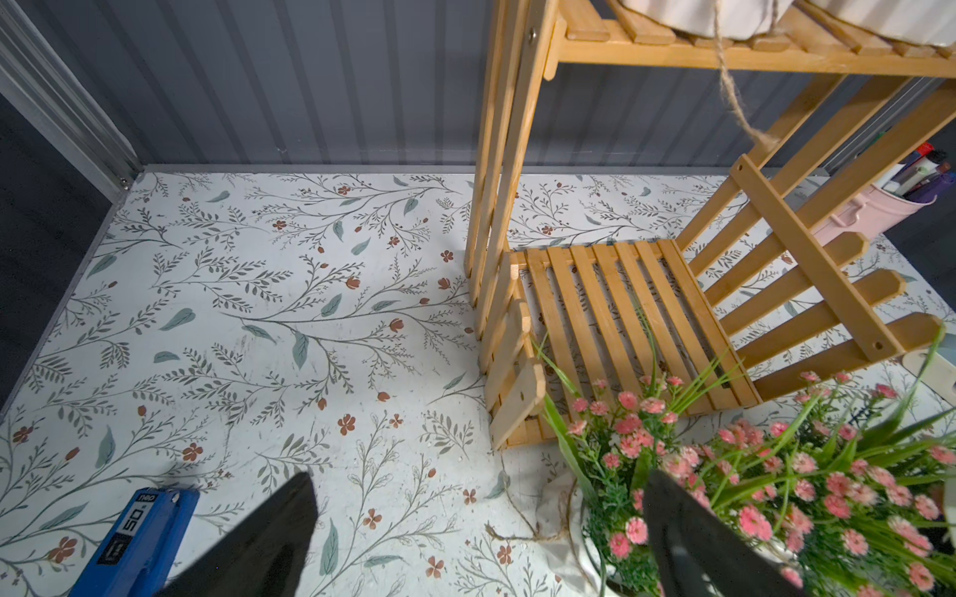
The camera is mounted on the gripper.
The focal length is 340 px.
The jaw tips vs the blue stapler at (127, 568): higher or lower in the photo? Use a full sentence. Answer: In the photo, the jaw tips appear higher than the blue stapler at (127, 568).
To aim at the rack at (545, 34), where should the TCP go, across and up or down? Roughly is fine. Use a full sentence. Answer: To point right at the rack at (545, 34), I need to shift 28mm right and 117mm up.
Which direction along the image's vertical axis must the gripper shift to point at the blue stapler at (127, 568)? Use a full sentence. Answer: In the camera picture, the vertical way to aim at the blue stapler at (127, 568) is down.
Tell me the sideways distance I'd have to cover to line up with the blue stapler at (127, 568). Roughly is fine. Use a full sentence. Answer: Compared with the fingertips, the blue stapler at (127, 568) sits off to the side by 232mm left.
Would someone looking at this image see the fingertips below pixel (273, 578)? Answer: No.
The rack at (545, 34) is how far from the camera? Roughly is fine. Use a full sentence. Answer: The distance from the camera to the rack at (545, 34) comes out to 139mm.
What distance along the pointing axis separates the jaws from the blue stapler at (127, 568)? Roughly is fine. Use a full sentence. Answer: To be level with the blue stapler at (127, 568), the gripper must still advance 59mm.
